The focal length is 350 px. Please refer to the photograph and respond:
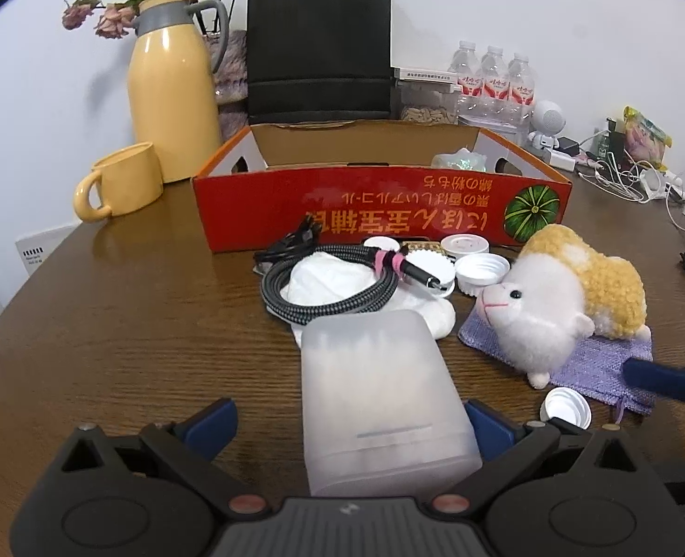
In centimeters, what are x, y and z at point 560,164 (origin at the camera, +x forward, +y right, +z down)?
(56.8, 43.0, -24.2)

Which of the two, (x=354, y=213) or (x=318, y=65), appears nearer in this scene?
(x=354, y=213)

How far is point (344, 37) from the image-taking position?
0.499 m

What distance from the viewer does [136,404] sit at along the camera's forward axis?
0.545 ft

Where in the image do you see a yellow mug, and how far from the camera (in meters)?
[121, 182], 0.373 meters

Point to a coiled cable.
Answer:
[335, 282]

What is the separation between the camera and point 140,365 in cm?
19.0

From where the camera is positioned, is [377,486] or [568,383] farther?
[568,383]

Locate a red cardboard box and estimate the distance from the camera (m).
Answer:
(377,207), 0.273 m

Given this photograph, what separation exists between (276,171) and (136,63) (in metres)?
0.372

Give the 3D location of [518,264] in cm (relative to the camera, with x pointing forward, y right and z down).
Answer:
(19.1, 10.6, -1.1)

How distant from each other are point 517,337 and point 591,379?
7.2 cm

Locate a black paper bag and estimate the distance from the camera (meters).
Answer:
(319, 53), 0.519 meters

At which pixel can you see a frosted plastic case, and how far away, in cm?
(382, 394), 12.3 cm

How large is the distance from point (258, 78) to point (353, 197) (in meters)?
0.441

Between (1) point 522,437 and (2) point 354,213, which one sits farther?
(2) point 354,213

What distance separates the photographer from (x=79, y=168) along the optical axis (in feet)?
2.336

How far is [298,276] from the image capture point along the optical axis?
237mm

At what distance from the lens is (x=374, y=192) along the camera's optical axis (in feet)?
0.866

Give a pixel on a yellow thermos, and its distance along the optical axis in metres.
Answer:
(175,86), 0.402 metres

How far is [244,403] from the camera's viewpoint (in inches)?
6.69

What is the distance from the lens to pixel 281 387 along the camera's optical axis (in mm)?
179

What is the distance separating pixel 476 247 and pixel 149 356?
10.00 inches
